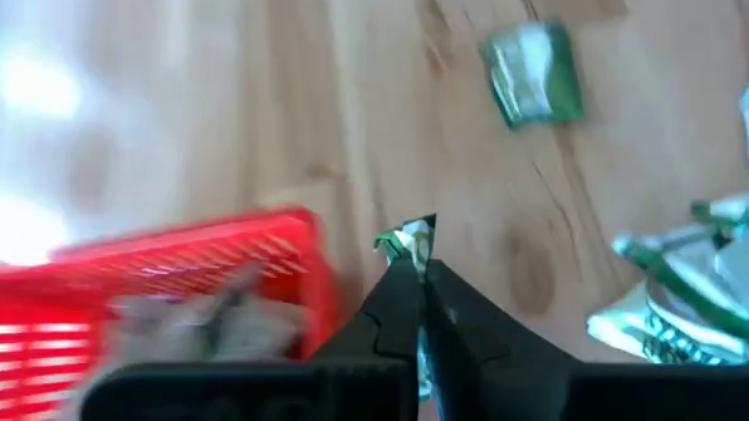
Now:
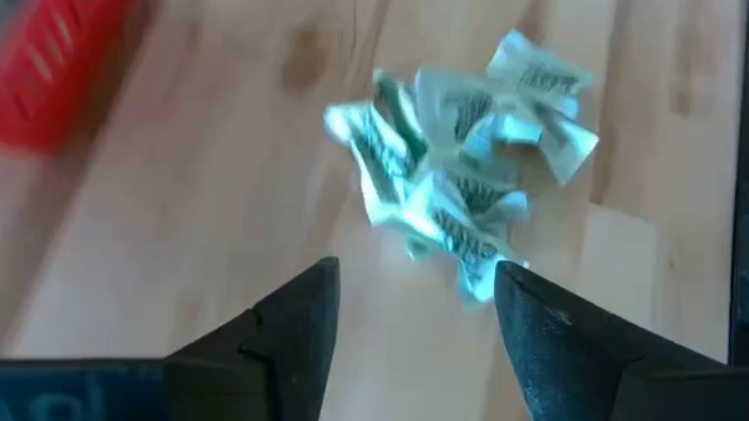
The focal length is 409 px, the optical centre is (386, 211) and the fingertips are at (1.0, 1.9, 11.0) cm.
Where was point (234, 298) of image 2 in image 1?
out of view
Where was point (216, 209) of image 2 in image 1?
out of view
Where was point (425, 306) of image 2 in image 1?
out of view
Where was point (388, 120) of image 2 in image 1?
[687, 308]
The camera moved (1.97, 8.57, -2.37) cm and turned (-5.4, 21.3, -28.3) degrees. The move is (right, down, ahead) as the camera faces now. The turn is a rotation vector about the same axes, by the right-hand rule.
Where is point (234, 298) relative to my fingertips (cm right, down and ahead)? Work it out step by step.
Same point in image 1: out of view, so can't triangulate
Estimated depth ≈ 16.1 cm
Right of the camera = (x - centre x) * depth / focal length = (234 - 386) * 16.1 / 409 = -6.0 cm
Down from the camera = (y - centre y) * depth / focal length = (298 - 211) * 16.1 / 409 = 3.4 cm
From the fingertips = (right, down, depth) - fingertips = (-6.0, 3.4, 16.1) - (1.0, 1.9, 11.0) = (-7.0, 1.5, 5.1) cm
Between the fingers? no
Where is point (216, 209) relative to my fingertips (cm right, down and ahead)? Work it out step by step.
Same point in image 1: out of view, so can't triangulate
Estimated depth ≈ 16.5 cm
Right of the camera = (x - centre x) * depth / focal length = (216 - 386) * 16.5 / 409 = -6.9 cm
Down from the camera = (y - centre y) * depth / focal length = (209 - 211) * 16.5 / 409 = -0.1 cm
From the fingertips = (right, down, depth) - fingertips = (-6.9, -0.1, 16.5) - (1.0, 1.9, 11.0) = (-7.9, -2.0, 5.5) cm
Between the fingers? no
